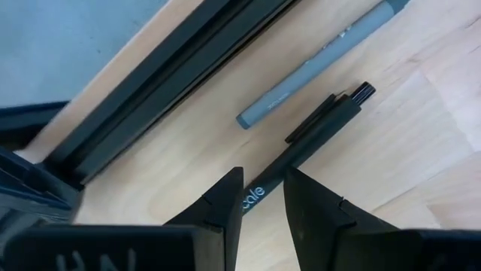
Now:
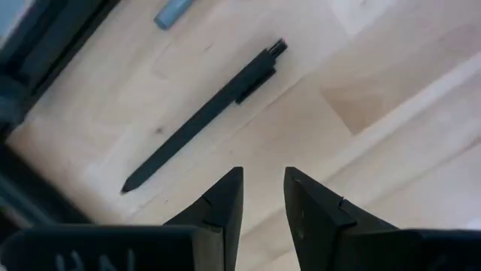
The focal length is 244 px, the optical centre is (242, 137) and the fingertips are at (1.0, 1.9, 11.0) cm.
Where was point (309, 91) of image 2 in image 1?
[417, 206]
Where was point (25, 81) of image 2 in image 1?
[80, 179]
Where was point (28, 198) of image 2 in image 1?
out of view
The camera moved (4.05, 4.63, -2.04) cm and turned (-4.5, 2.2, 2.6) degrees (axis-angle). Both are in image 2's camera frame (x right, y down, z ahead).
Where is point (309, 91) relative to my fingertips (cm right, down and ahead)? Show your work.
Match in image 1: (417, 206)
Lens distortion: small
With the camera's turn undone = (417, 206) rotated by (4.5, -2.2, -2.6) degrees = (403, 177)
Disparity in x = 403 - 309 = 94 px
Pixels from centre = 403 - 242 = 161 px
Depth = (focal length * move right - pixels from centre * move ahead) / disparity = (244 * 4.05 - 161 * (-2.04)) / 94 = (988.2 - (-328.44)) / 94 = 1316.64 / 94 = 14.0 cm
Right of the camera = (x - centre x) * depth / focal length = (309 - 242) * 14.0 / 244 = 3.8 cm
Down from the camera = (y - centre y) * depth / focal length = (91 - 137) * 14.0 / 244 = -2.6 cm
From the fingertips = (right, down, depth) - fingertips = (3.8, -2.6, 14.0) - (1.0, 1.9, 11.0) = (2.8, -4.5, 3.0) cm
Between the fingers? no
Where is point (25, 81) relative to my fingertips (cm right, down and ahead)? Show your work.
Match in image 1: (80, 179)
Lens distortion: small
With the camera's turn undone = (80, 179) rotated by (4.5, -2.2, -2.6) degrees = (70, 168)
Disparity in y = 168 - 81 = 87 px
Pixels from centre = 168 - 137 = 31 px
Depth = (focal length * move down - pixels from centre * move ahead) / disparity = (244 * 4.63 - 31 * (-2.04)) / 87 = (1129.72 - (-63.24)) / 87 = 1192.96 / 87 = 13.7 cm
Right of the camera = (x - centre x) * depth / focal length = (25 - 242) * 13.7 / 244 = -12.2 cm
Down from the camera = (y - centre y) * depth / focal length = (81 - 137) * 13.7 / 244 = -3.1 cm
From the fingertips = (right, down, depth) - fingertips = (-12.2, -3.1, 13.7) - (1.0, 1.9, 11.0) = (-13.2, -5.0, 2.7) cm
Between the fingers? no
